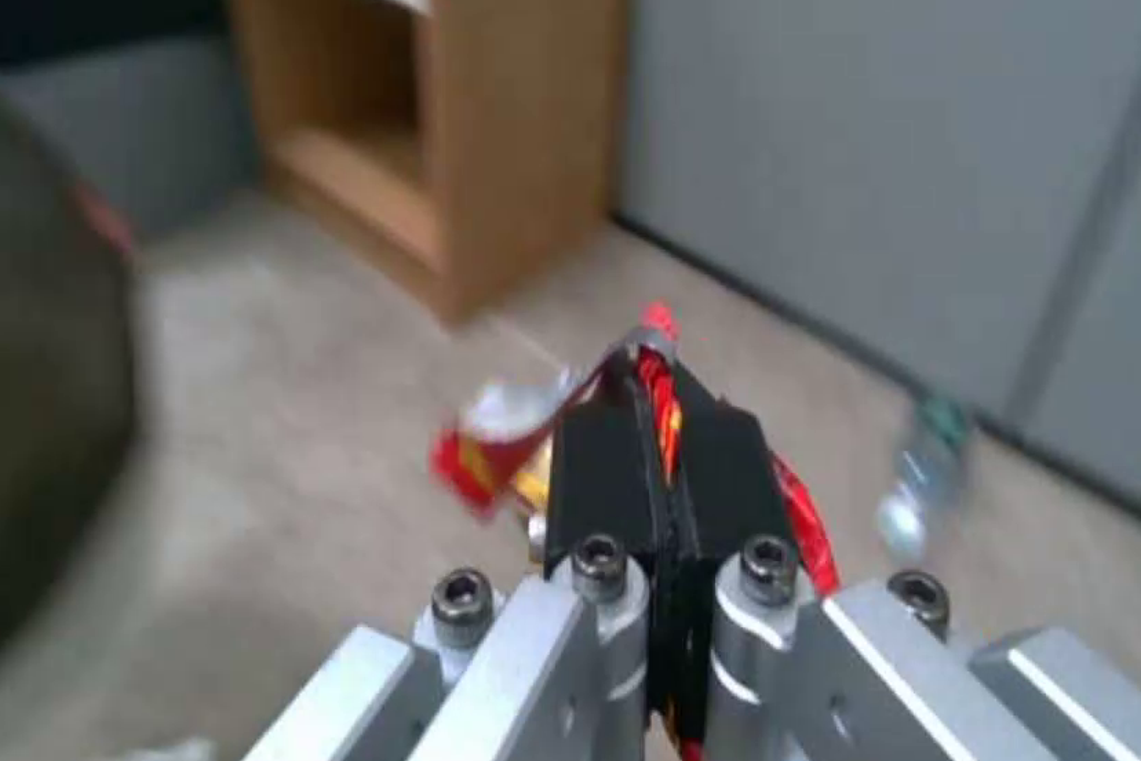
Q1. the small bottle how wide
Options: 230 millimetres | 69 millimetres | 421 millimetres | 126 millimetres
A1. 69 millimetres

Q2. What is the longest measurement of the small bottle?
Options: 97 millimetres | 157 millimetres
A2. 157 millimetres

